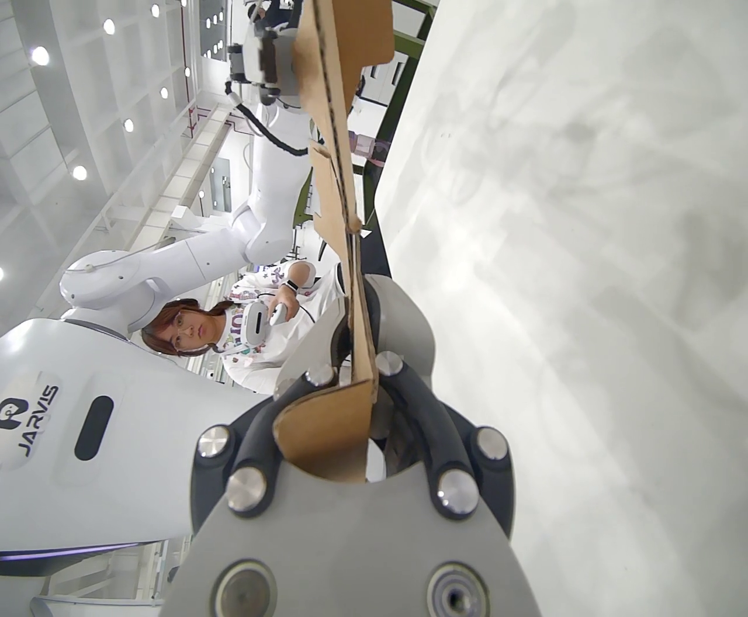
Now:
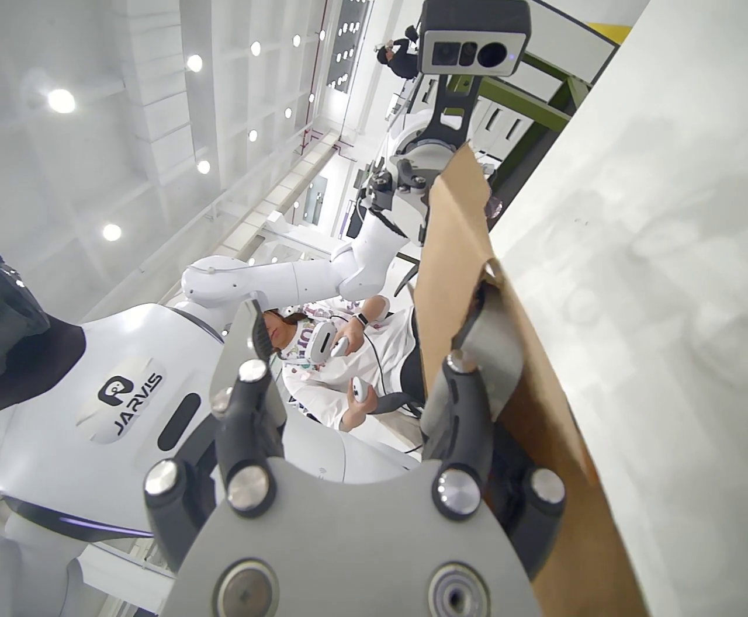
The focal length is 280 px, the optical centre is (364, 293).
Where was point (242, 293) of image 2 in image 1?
[133, 283]
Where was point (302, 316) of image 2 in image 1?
[229, 304]
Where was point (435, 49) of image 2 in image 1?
out of view
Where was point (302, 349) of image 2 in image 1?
[237, 336]
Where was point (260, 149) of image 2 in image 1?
[141, 140]
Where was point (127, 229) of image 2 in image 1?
[9, 267]
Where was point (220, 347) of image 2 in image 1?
[123, 344]
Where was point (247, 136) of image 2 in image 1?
[122, 127]
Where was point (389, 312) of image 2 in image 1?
[316, 277]
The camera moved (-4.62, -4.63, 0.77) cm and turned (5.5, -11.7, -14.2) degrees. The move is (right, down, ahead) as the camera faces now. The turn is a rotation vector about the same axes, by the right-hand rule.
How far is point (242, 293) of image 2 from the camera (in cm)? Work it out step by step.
Match in image 1: (133, 283)
Lens distortion: small
Corrected for the turn = (133, 283) rotated by (-5.5, 11.7, 14.2) degrees = (222, 267)
Shift in y = 267 − 293 = -26 px
Pixels from centre = 267 − 293 = -26 px
Depth = (focal length × move down − pixels from centre × move ahead) / shift = (280 × (-4.63) − (-26) × 0.77) / (-26) = (-1296.4 − (-20.02)) / (-26) = -1276.38 / (-26) = 49.1 cm
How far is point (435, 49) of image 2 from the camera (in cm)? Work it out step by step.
Match in image 1: out of view, so can't triangulate
Depth ≈ 16.8 cm
